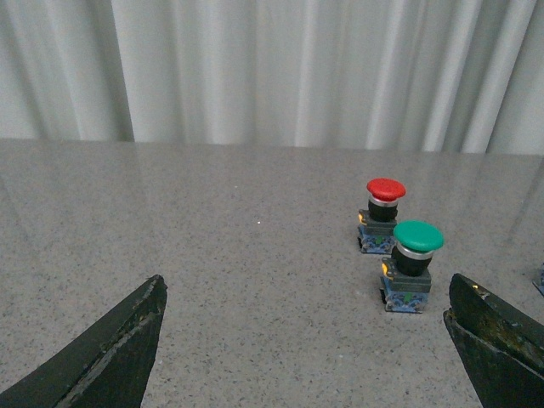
**Work out how far left or right the green button at (x=410, y=266) is from the claw.
1. left 10.1 centimeters
2. right 10.1 centimeters**
2.

**How much further along its pointing direction must the tool tip go to reach the level of the green button at (x=410, y=266)?
1. 6.0 centimeters
2. 1.2 centimeters
3. 13.1 centimeters
4. 2.7 centimeters**
3.

